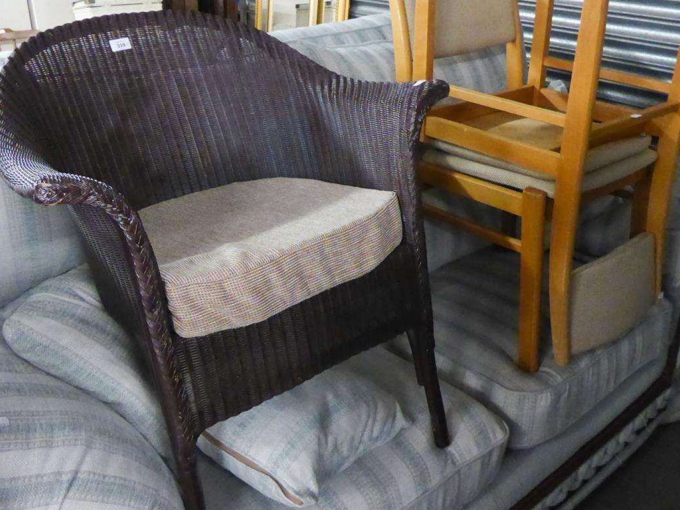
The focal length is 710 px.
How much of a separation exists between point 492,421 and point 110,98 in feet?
2.98

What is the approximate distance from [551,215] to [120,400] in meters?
0.85

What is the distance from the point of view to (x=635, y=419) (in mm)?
1673

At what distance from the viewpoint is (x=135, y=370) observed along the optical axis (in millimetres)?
1079

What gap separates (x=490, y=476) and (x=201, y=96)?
89 centimetres

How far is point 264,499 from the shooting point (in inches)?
43.8

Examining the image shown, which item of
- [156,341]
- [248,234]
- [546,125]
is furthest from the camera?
[546,125]

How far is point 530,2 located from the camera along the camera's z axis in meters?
2.28

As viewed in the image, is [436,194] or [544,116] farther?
[436,194]

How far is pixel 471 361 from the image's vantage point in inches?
57.6

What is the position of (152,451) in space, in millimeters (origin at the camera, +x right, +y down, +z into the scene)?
(-266, 278, 1031)

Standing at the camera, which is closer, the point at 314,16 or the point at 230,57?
the point at 230,57

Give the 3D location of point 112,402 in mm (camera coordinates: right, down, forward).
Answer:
(-338, 218, 1075)

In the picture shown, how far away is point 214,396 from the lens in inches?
39.3

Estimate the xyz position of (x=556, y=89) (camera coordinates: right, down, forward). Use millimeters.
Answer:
(588, -450, 1883)

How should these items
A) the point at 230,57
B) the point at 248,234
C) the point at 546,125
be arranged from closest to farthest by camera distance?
the point at 248,234 → the point at 230,57 → the point at 546,125

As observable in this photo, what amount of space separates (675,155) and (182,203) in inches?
41.0

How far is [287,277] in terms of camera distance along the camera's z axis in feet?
3.35

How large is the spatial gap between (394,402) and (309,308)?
26 cm

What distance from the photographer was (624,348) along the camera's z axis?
61.4 inches

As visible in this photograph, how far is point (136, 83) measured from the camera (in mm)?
1291

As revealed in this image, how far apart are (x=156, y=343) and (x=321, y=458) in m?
0.31

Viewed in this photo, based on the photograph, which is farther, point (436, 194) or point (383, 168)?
point (436, 194)
